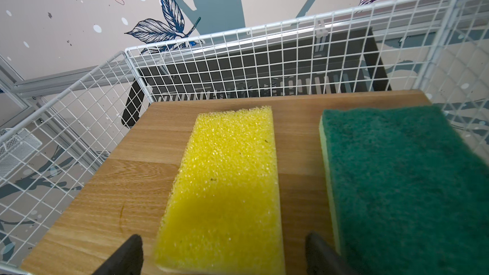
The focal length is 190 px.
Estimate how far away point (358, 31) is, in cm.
27.2
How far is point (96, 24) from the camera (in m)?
0.397
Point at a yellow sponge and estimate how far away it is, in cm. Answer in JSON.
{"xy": [219, 236], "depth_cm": 10.1}
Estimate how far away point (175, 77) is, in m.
0.364
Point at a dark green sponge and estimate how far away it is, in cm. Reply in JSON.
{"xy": [411, 185], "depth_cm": 9.4}
